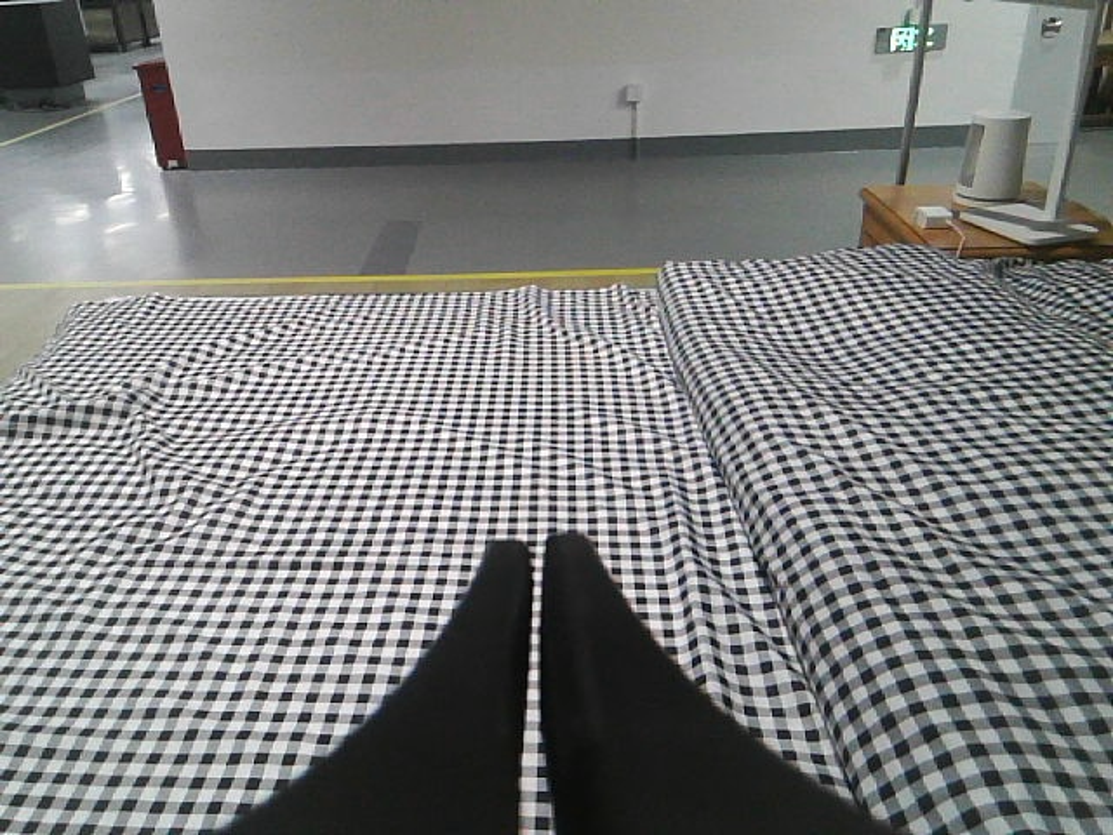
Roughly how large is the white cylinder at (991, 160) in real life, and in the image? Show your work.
Actual size ≈ 17.8 cm
Opposite edges: (986, 200), (998, 112)
Size in the image = sqrt((998 - 986)^2 + (200 - 112)^2) = 89 px
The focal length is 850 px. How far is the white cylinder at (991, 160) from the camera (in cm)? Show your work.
Distance from the camera = focal length * actual size / size in the image = 850 * 17.8 / 89 = 170.0 cm
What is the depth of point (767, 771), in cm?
6.5
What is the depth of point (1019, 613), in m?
0.629
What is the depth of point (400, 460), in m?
1.008
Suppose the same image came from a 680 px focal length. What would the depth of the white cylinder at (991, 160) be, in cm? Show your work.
Distance from the camera = focal length * actual size / size in the image = 680 * 17.8 / 89 = 136.0 cm
